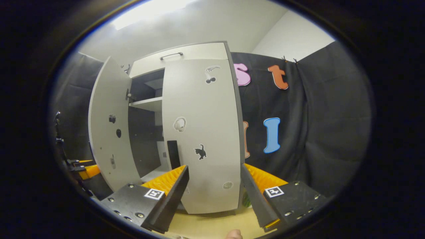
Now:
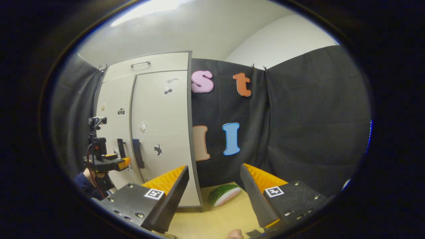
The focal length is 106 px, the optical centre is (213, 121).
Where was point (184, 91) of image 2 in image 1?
[229, 82]
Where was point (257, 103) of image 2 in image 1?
[295, 96]
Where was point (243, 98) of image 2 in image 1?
[281, 92]
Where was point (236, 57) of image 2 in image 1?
[262, 51]
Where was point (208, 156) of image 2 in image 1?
[248, 154]
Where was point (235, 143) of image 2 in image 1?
[275, 139]
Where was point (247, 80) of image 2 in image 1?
[282, 72]
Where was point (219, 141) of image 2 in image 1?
[261, 138]
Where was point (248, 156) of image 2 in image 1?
[288, 154]
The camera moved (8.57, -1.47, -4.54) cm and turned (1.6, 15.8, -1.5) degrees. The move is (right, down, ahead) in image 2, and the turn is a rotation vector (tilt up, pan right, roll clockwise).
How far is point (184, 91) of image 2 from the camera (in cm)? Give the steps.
Same point in image 1: (229, 82)
Lens distortion: too large to triangulate
Depth by eye ≈ 43.5 cm
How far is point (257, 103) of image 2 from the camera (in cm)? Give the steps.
Same point in image 1: (295, 96)
Lens distortion: too large to triangulate
Depth by eye ≈ 91.8 cm
